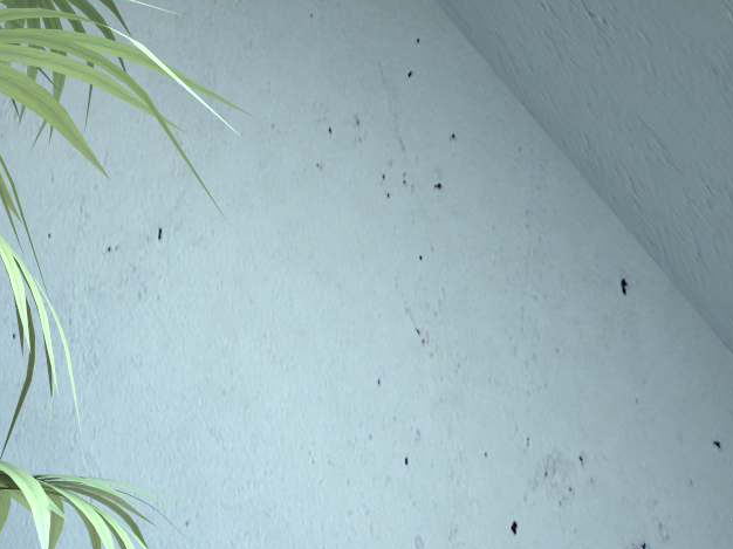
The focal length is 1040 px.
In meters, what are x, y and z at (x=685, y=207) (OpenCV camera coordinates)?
(0.39, -0.08, 1.31)

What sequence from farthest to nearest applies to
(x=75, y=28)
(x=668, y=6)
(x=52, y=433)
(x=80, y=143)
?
1. (x=52, y=433)
2. (x=668, y=6)
3. (x=75, y=28)
4. (x=80, y=143)

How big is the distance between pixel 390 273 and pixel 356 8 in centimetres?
38

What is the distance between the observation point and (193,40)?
1.46 m

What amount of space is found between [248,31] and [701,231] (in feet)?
2.18

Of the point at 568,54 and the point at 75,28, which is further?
the point at 568,54

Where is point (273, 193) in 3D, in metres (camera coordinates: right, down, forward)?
(-0.13, -0.11, 1.45)

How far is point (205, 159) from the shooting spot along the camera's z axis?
1442 millimetres

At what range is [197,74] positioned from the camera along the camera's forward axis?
1455 mm

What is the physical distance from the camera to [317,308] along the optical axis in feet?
4.71

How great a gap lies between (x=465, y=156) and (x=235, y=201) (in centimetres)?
33

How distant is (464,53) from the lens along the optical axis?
1.50 meters

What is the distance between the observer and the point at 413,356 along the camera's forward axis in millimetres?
1443

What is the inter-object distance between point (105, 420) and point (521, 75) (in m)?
0.73

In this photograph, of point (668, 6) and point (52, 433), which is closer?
point (668, 6)

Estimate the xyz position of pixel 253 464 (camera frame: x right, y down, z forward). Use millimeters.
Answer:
(-154, 259, 1401)

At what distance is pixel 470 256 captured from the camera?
4.82 ft

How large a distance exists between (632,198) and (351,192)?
1.24 ft

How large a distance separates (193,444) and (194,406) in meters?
0.05

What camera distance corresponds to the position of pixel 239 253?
4.70 ft

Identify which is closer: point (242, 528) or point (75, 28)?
point (75, 28)

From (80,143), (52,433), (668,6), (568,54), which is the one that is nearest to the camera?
(80,143)

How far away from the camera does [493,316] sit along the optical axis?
4.80 ft
